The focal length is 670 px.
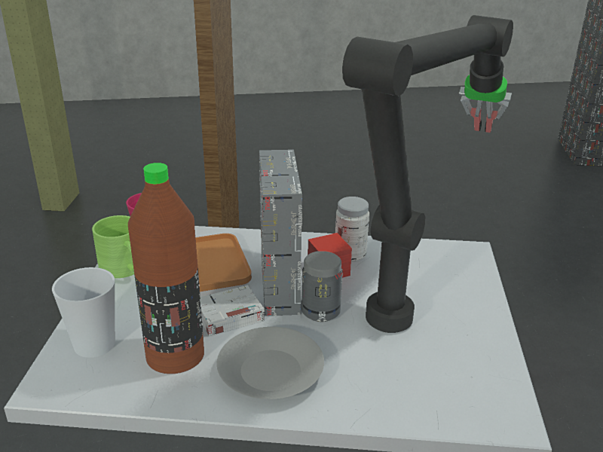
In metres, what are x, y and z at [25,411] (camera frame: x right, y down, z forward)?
(-0.379, 0.255, 0.917)

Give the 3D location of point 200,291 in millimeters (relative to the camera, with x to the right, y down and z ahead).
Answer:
(-174, 113, 1156)

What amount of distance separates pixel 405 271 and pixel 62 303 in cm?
50.7

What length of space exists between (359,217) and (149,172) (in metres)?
0.463

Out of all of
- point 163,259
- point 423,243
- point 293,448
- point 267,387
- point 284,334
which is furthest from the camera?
point 293,448

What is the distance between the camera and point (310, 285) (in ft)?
3.451

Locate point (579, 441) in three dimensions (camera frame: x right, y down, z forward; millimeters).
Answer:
(803, 622, 1933)

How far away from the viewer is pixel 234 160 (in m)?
2.777

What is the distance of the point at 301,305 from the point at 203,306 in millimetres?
159

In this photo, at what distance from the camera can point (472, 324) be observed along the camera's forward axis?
1.087m

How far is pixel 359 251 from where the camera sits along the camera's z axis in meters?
1.232

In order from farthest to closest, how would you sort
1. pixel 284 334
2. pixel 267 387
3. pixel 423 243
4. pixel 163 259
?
pixel 423 243
pixel 284 334
pixel 267 387
pixel 163 259

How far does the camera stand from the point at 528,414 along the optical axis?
0.916m

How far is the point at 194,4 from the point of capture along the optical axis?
2169 mm

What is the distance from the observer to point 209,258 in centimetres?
124.2

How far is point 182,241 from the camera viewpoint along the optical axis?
2.887 ft

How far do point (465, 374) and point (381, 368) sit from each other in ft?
0.403

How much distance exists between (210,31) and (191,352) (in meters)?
1.493

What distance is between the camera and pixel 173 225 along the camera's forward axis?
2.846ft

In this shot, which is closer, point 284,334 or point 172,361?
point 172,361

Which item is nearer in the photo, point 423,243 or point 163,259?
point 163,259

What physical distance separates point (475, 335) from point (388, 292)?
15.8 centimetres
